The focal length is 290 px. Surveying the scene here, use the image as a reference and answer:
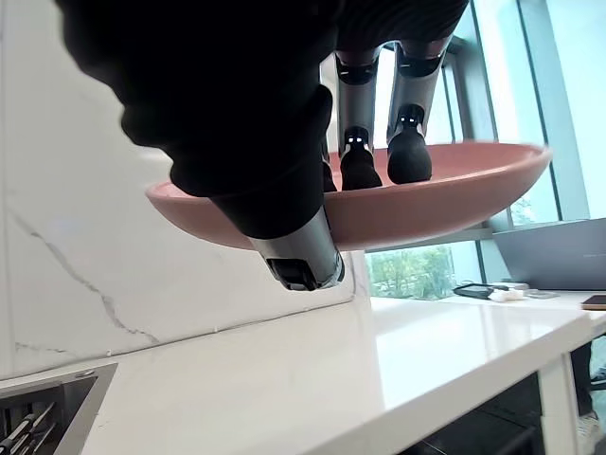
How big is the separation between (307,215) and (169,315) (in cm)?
56.9

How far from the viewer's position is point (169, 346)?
1.721 feet

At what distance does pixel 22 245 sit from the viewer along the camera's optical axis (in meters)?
0.470

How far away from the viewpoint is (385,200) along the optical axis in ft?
0.351

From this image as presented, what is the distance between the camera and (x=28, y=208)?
478mm

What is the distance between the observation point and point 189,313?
1.911 feet

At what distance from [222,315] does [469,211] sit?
0.579 m

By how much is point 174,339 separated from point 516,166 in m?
0.599

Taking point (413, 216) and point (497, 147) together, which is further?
point (497, 147)

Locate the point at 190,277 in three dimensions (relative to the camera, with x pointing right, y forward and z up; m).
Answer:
(-0.219, 0.596, -0.080)

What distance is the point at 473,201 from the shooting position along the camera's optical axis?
0.107 m

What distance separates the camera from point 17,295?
456 millimetres

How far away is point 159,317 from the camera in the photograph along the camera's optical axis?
557 mm

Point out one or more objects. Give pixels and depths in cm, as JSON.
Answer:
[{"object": "plate", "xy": [454, 194], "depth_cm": 10.5}]

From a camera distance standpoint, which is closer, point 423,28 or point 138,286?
point 423,28

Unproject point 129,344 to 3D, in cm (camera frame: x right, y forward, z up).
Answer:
(-30.6, 52.3, -19.4)

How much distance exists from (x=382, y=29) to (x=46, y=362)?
2.070ft

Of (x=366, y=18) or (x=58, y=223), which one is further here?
(x=58, y=223)
